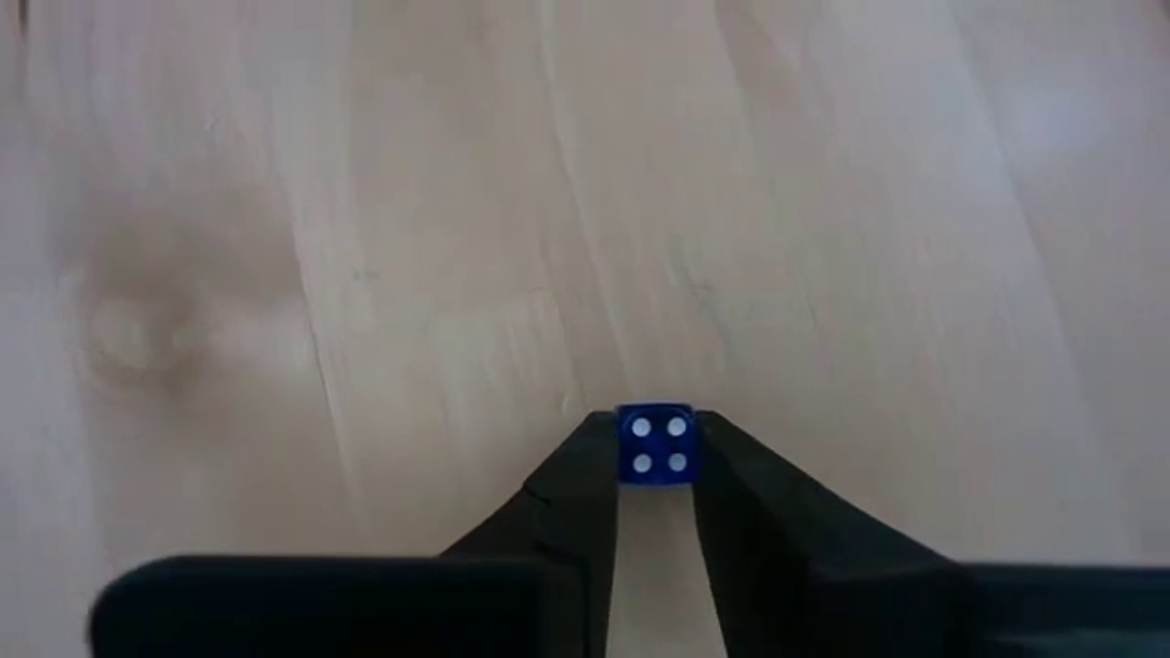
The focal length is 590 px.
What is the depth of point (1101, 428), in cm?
13.5
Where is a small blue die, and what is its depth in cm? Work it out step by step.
Location: (657, 445)
Opposite edges: (657, 404), (657, 485)
Size in the image = 485 - 404 = 81 px
True size ≈ 1.4 cm
Distance from the camera = focal length · true size / size in the image = 590 · 1.4 / 81 = 10.2 cm
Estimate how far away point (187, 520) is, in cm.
11.7
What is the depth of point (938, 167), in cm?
13.8
